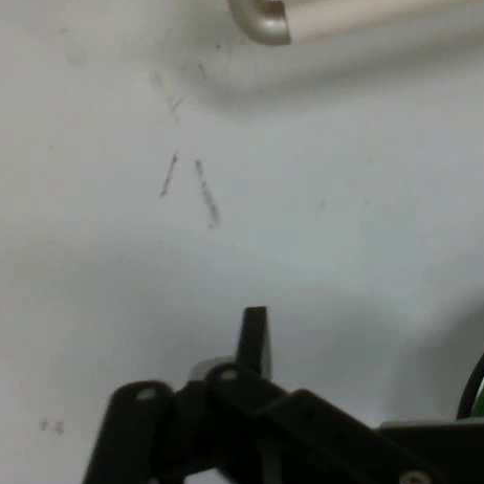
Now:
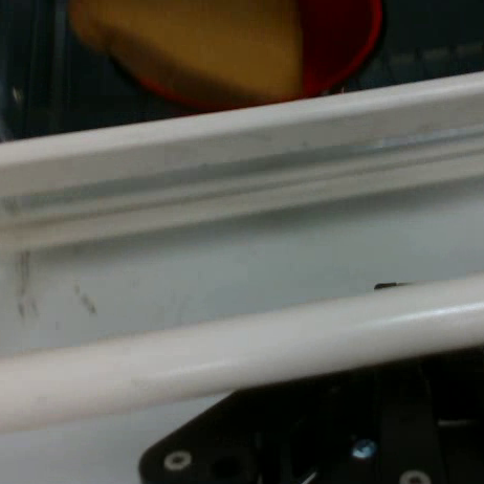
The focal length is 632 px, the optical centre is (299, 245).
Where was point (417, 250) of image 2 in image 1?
out of view
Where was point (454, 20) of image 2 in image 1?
out of view
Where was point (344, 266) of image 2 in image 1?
out of view
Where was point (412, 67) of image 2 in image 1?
out of view
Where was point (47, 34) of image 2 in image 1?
out of view
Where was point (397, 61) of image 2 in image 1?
out of view
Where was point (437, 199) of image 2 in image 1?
out of view
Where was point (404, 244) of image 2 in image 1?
out of view
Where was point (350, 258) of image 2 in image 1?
out of view
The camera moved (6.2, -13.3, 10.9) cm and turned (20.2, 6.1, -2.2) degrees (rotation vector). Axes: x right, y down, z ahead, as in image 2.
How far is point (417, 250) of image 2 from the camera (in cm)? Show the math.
Match in image 1: out of view, so can't triangulate
Depth by eye ~ 36.7 cm
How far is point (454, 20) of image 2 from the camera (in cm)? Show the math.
Match in image 1: out of view, so can't triangulate
Depth by eye ~ 49.1 cm
